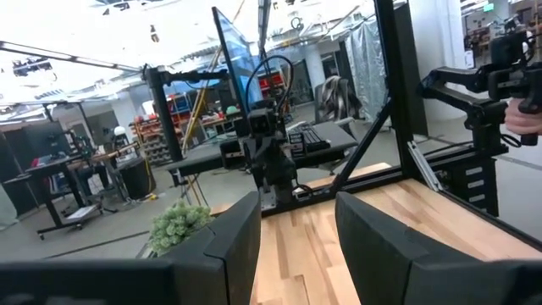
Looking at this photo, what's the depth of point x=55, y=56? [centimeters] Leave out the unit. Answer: 411.1
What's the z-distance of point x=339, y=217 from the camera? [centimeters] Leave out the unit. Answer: 10.0
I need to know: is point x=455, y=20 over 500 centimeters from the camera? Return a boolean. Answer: False
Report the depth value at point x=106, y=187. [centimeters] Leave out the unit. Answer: 430.8
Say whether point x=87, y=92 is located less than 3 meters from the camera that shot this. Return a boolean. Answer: False
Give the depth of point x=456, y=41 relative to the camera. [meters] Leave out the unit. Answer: 3.546
